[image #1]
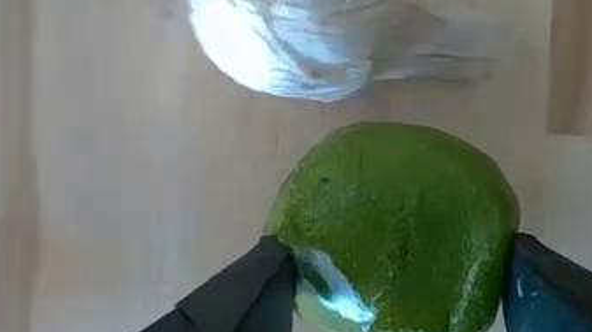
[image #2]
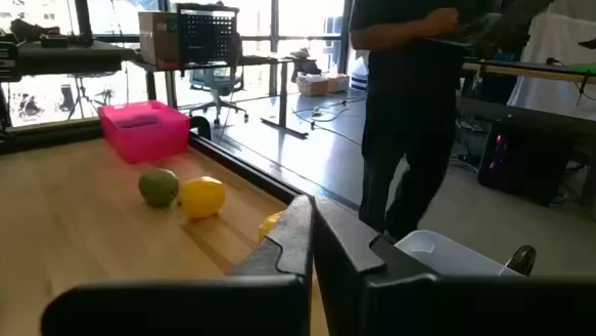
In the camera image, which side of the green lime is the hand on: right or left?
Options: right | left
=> right
